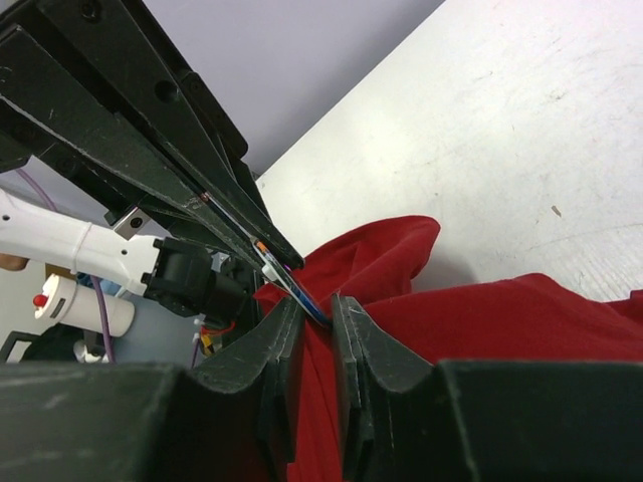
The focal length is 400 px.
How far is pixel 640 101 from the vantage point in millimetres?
323

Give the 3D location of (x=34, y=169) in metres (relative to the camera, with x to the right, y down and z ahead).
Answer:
(-0.482, -0.119, 0.662)

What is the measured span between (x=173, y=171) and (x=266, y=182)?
0.565 m

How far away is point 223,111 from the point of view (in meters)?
0.192

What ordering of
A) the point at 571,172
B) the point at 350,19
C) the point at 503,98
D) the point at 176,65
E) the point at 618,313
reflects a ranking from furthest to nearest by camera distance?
1. the point at 350,19
2. the point at 503,98
3. the point at 571,172
4. the point at 618,313
5. the point at 176,65

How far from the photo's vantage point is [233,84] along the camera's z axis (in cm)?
65.3

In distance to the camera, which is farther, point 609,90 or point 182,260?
point 182,260

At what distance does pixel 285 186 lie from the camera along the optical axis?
0.649 meters

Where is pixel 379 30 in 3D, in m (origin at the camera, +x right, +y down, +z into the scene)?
(0.096, -0.336, 0.630)

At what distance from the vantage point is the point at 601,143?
1.082 ft

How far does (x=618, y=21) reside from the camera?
36.7 centimetres

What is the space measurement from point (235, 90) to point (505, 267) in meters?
0.519

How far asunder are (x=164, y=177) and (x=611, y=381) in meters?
0.140

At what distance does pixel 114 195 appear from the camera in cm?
18.6

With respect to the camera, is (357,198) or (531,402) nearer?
(531,402)

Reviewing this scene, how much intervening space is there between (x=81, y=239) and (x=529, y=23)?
56.1 cm

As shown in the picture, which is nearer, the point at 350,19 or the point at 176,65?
the point at 176,65

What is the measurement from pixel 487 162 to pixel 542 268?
0.431 feet

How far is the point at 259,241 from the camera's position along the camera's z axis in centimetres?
14.9

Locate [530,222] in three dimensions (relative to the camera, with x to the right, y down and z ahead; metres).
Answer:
(0.184, -0.015, 0.343)

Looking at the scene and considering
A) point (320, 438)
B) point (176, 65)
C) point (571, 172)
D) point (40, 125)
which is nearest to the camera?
point (40, 125)

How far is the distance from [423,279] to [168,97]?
30.8cm

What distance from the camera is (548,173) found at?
0.351 metres
